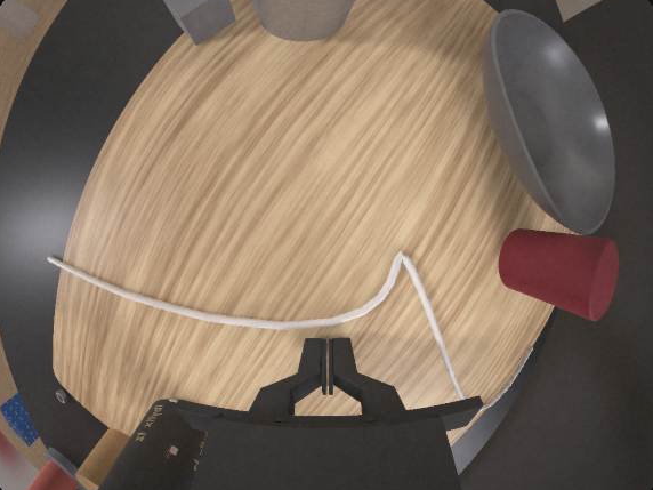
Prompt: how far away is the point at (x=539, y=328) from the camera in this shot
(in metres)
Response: 0.157 metres

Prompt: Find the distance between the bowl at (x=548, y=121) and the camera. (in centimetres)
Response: 13.2 centimetres

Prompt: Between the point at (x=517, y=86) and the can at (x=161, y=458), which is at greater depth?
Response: The point at (x=517, y=86)

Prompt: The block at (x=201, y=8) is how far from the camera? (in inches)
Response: 3.2 inches

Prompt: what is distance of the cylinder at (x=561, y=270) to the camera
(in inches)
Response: 3.5 inches

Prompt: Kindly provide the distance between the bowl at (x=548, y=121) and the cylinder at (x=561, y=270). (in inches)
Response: 5.4 inches

